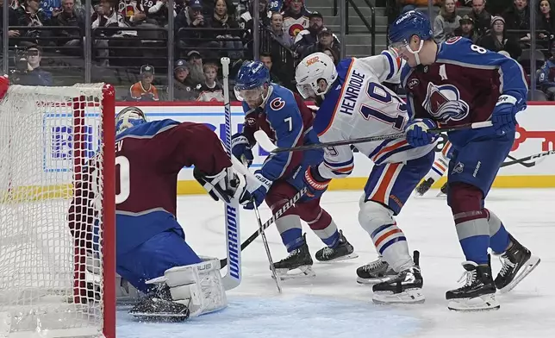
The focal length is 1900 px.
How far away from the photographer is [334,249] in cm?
887

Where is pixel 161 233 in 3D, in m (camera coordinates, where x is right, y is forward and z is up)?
(-0.39, 6.42, -0.22)

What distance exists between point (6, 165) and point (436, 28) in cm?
1112

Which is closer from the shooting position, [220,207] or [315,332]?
[315,332]

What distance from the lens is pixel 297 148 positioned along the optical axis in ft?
25.8

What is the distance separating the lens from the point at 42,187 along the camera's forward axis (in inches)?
223

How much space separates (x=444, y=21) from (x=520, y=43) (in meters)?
0.74

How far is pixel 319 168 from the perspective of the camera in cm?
785

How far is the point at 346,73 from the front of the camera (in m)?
7.17

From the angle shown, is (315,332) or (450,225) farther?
(450,225)

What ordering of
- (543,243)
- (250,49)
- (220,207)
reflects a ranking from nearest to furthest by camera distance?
(543,243)
(220,207)
(250,49)

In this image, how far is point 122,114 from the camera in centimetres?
680

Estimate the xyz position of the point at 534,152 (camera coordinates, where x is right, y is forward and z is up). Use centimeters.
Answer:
(210, 1552, 14)

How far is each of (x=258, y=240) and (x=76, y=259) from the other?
450 cm

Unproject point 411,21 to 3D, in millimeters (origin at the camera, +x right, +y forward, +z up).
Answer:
(467, 6613, 512)

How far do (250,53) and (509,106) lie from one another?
9.44 m

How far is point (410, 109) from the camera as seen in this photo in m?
7.03

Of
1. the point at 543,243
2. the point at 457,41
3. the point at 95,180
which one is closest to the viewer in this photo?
the point at 95,180

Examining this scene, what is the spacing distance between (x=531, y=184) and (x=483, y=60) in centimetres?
912

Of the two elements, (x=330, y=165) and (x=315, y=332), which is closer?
(x=315, y=332)

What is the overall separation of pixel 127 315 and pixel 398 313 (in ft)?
3.02

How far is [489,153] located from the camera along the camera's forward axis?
6586 mm
